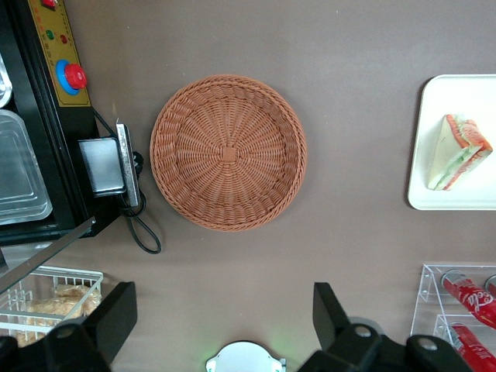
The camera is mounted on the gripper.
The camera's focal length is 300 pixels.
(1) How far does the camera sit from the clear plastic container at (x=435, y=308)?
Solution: about 696 millimetres
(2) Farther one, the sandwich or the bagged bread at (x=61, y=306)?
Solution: the bagged bread
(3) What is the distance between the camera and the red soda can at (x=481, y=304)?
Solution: about 572 millimetres
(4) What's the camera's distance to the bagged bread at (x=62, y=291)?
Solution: about 692 millimetres
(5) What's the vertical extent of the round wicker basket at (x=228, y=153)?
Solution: about 58 millimetres
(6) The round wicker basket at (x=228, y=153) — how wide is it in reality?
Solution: about 288 millimetres
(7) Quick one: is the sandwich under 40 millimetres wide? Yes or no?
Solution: no
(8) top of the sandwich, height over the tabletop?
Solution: about 108 millimetres
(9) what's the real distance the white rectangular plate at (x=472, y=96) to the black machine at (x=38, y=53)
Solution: about 751 millimetres
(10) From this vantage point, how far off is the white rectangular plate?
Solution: about 567 millimetres
